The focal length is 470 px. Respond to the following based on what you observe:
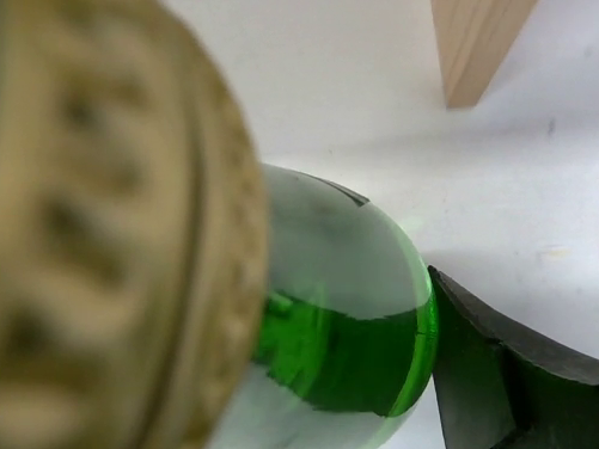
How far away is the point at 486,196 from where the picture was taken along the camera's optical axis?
0.221 metres

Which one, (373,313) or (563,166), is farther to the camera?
(563,166)

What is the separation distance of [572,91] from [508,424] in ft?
0.676

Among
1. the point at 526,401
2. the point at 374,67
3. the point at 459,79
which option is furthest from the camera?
the point at 374,67

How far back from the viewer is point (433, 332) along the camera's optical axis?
0.119 meters

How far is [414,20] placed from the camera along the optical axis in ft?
0.784

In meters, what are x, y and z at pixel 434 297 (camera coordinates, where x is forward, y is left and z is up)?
(0.123, -0.036, -0.020)

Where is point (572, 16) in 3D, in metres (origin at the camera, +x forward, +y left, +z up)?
(0.230, -0.139, 0.107)

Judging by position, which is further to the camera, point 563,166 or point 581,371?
point 563,166

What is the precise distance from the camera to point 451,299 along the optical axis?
0.366 feet

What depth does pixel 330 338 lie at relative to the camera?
0.313 feet

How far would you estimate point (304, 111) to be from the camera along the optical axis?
0.779 ft

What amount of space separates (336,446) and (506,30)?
0.509 feet

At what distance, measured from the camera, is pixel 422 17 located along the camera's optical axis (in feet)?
0.784

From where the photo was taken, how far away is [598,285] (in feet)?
0.683

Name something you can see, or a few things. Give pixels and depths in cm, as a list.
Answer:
- shelf leg [484,10]: 16.7 cm

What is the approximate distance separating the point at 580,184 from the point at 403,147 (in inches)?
3.40

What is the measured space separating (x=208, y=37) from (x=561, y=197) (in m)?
0.196
